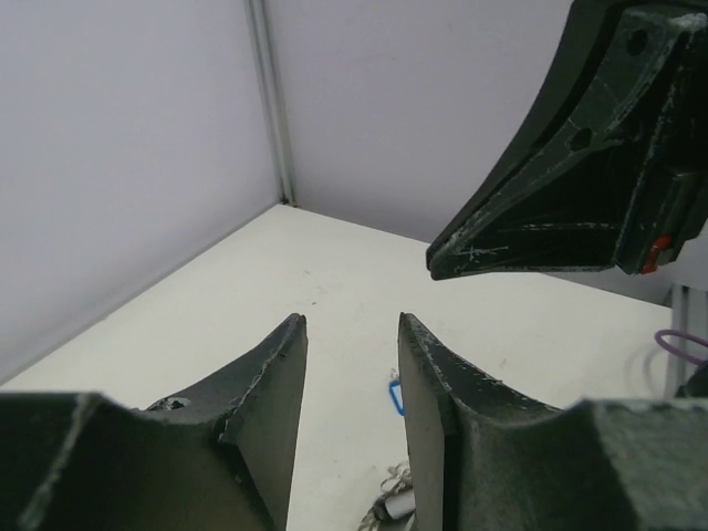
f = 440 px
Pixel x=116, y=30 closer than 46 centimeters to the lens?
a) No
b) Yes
a
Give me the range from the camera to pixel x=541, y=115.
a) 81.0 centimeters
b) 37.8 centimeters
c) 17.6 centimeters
c
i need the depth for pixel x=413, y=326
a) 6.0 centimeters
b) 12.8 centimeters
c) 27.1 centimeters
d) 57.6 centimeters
b
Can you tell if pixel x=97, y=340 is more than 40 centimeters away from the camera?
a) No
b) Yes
b
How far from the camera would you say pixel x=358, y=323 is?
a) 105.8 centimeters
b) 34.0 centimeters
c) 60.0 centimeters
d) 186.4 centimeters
c
